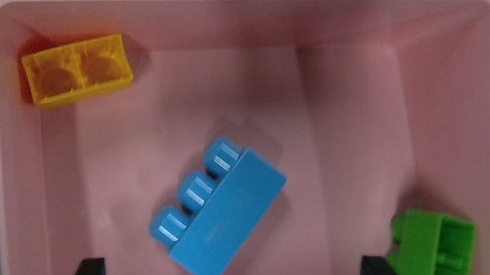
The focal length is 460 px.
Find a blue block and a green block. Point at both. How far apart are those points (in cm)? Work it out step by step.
Blue block: pixel (224, 202), depth ≈ 32.3 cm
Green block: pixel (433, 258), depth ≈ 33.0 cm
Difference in the image plane ≈ 15.6 cm
Depth difference = 33.0 - 32.3 = 0.7 cm
Total distance = √(difference in the image plane² + depth difference²) = √(15.6² + 0.7²) = 15.6 cm
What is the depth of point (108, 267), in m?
0.33
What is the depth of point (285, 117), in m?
0.38
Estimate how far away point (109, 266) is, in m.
0.33
